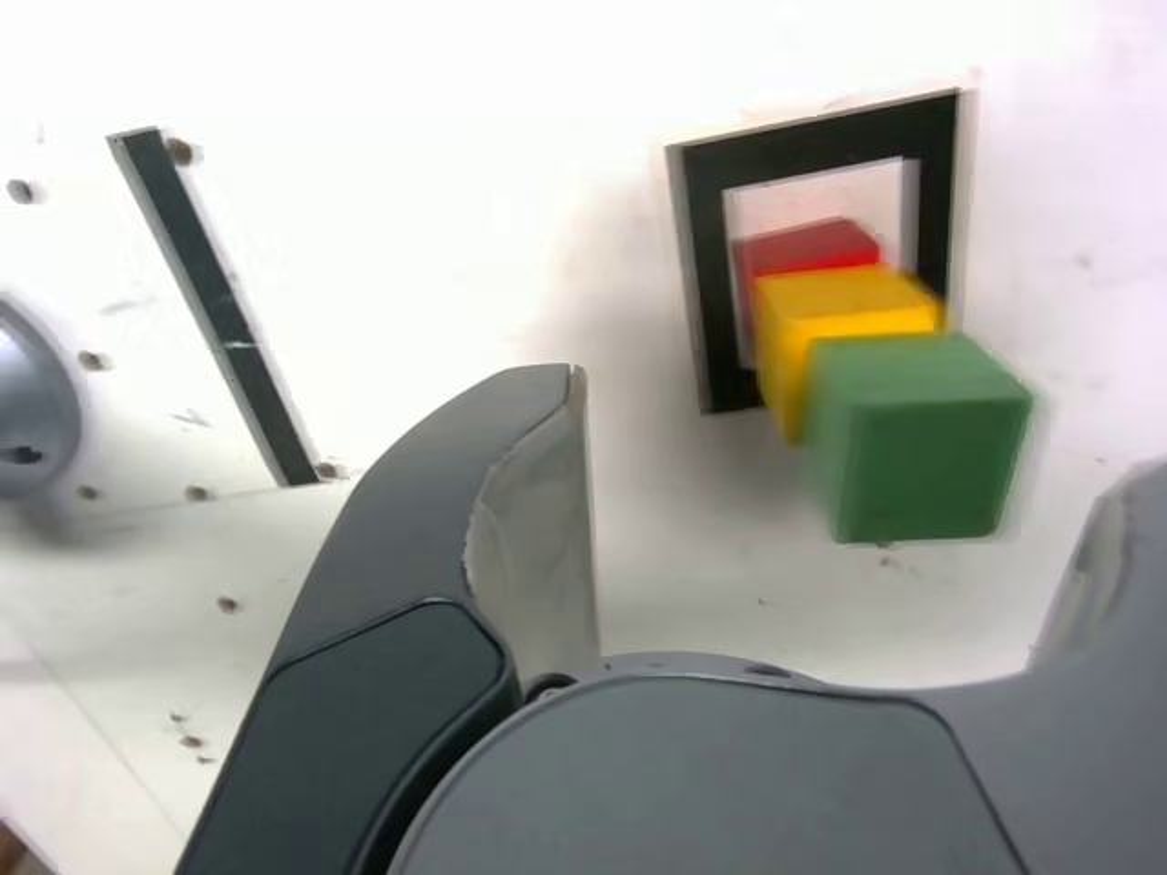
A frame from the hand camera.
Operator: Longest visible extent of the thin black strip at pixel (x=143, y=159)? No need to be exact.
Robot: 0.15 m, roughly.
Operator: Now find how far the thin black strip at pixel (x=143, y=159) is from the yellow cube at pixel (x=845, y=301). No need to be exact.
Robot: roughly 0.24 m
